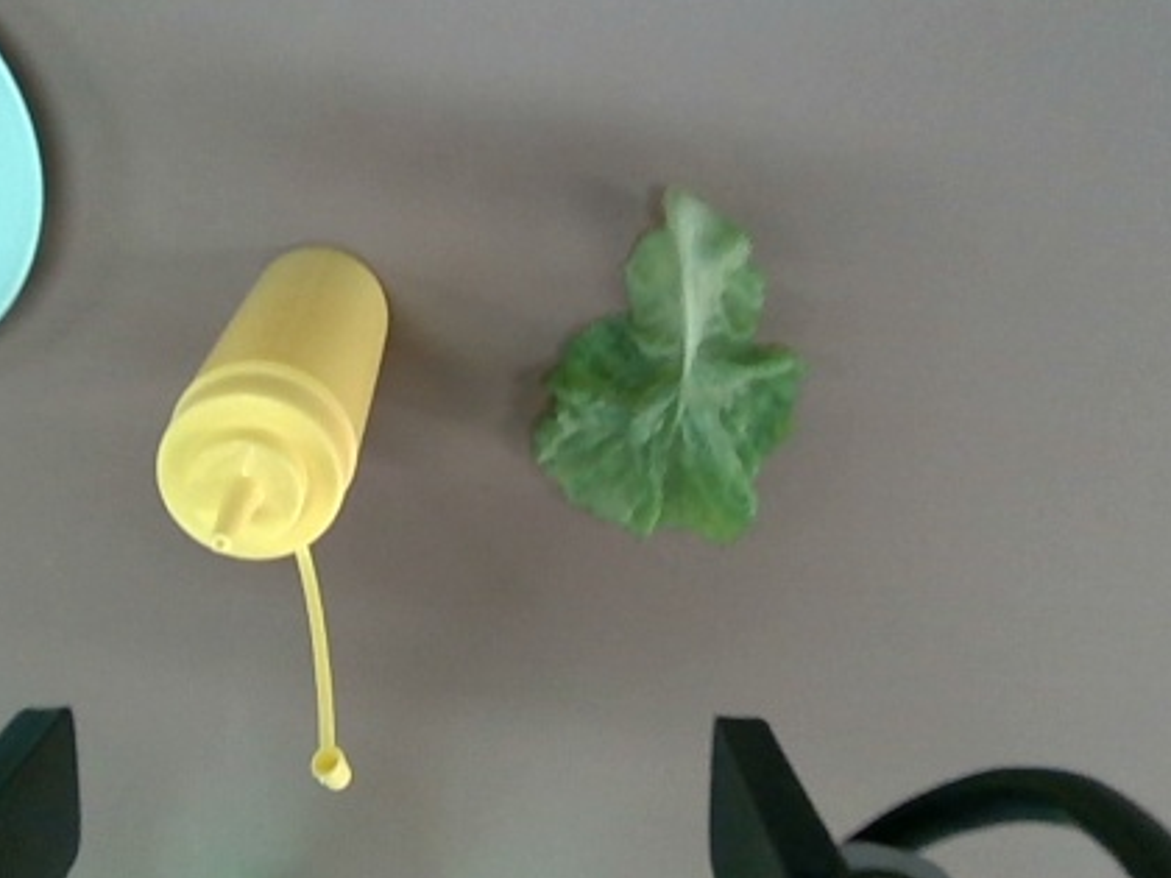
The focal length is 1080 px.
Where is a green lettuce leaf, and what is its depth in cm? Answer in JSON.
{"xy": [670, 411], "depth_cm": 49.3}
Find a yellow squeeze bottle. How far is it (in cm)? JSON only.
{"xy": [260, 441], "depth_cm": 33.9}
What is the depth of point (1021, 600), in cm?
54.3
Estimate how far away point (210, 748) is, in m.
0.599
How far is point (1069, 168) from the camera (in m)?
0.465
